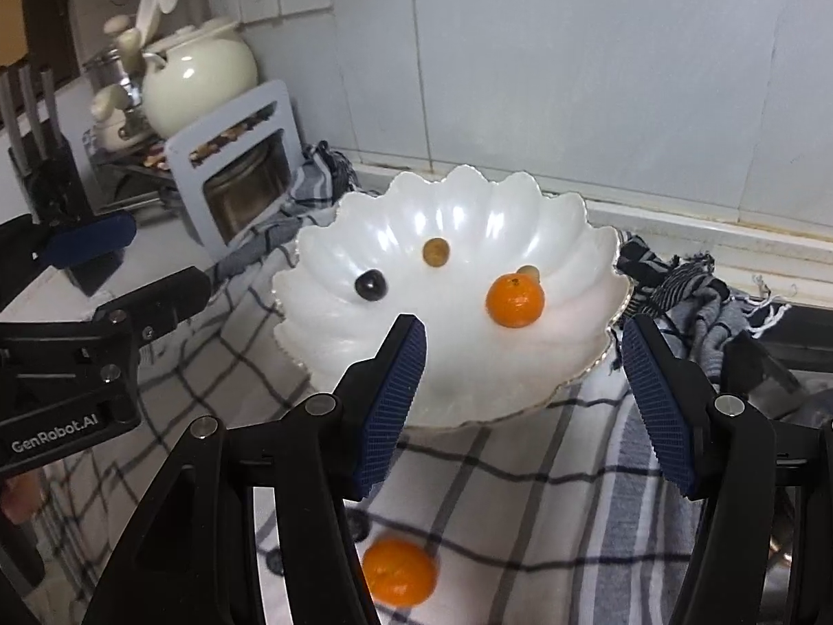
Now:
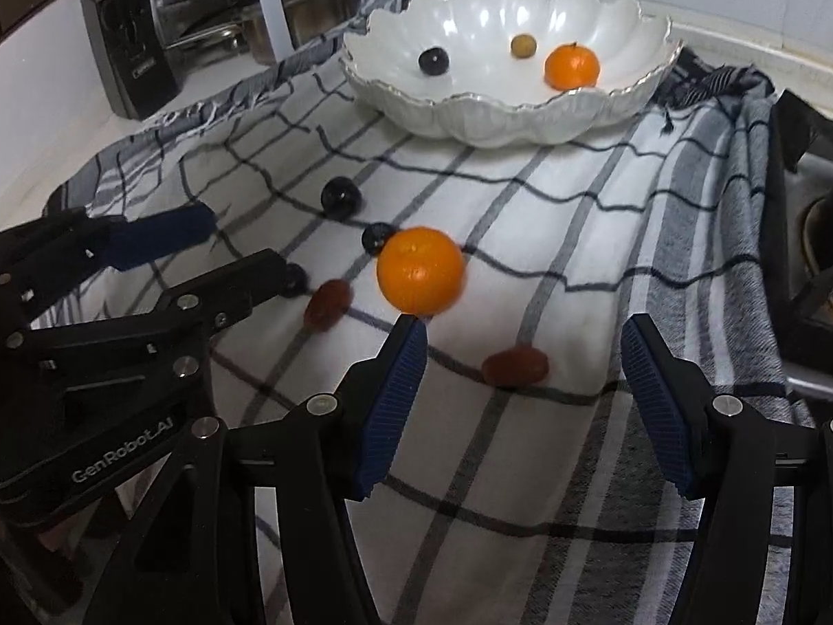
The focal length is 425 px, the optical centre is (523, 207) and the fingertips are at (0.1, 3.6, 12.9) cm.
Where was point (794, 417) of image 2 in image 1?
out of view
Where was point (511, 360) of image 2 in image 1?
out of view
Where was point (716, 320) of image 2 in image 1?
[655, 608]
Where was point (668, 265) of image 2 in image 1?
[615, 547]
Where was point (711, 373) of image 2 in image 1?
out of view
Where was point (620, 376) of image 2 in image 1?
out of view
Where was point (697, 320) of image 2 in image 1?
[639, 603]
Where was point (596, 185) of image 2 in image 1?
[547, 462]
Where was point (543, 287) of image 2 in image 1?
[505, 580]
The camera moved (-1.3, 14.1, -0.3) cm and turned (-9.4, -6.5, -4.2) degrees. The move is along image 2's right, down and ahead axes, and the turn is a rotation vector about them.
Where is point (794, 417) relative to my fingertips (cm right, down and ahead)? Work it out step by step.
In image 1: out of view, so can't triangulate
Estimated depth ≈ 12.7 cm
Right of the camera ≈ 10.7 cm
Down from the camera ≈ 8.3 cm
Offset = (right, down, depth) - fingertips = (10.7, 8.3, 12.7) - (0.1, 3.6, 12.9) = (10.6, 4.7, -0.2) cm
If I closed now, would that point be between the fingertips? no
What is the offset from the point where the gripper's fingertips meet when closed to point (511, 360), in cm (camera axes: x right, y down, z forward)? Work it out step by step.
In image 1: out of view, so can't triangulate
Estimated depth ≈ 17.9 cm
Right of the camera ≈ -0.6 cm
Down from the camera ≈ 6.7 cm
Offset = (right, down, depth) - fingertips = (-0.6, 6.7, 17.9) - (0.1, 3.6, 12.9) = (-0.7, 3.1, 5.0) cm
If I closed now, would that point be between the fingertips? no
